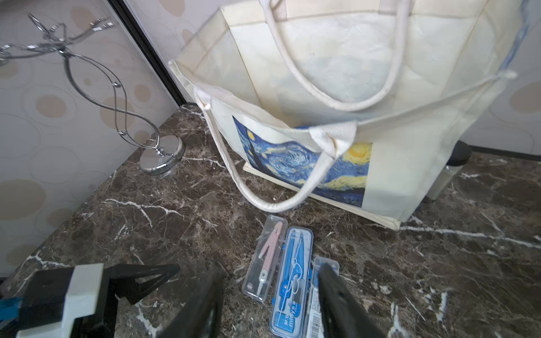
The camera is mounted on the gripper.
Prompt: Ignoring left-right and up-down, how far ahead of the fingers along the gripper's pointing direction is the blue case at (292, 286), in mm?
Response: 134 mm along the approach axis.

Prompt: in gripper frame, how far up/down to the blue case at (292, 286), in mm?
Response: The up/down offset of the blue case at (292, 286) from the tool axis, in the gripper's own frame, is 214 mm down.

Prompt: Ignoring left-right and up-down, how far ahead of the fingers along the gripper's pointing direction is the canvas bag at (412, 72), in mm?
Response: 221 mm along the approach axis.

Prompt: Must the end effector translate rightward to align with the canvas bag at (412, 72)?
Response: Yes.

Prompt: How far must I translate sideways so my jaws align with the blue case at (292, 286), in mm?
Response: From here, 36 mm to the right.

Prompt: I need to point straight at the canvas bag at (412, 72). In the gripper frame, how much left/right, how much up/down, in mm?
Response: You'd move 191 mm to the right and 82 mm up.

